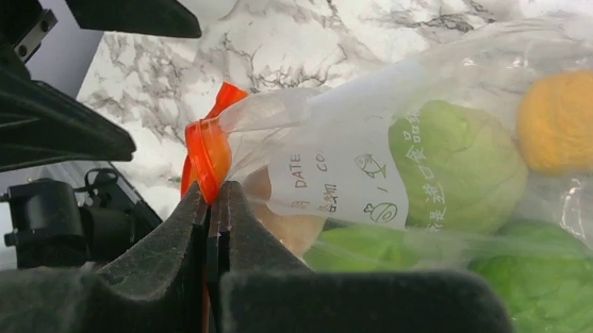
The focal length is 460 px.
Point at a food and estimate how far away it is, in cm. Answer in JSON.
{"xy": [580, 116], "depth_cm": 24.2}
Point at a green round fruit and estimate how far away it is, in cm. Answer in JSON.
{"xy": [461, 165], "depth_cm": 23.9}
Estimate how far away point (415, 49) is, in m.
0.37
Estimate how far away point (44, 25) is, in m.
0.24
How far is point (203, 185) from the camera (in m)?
0.13
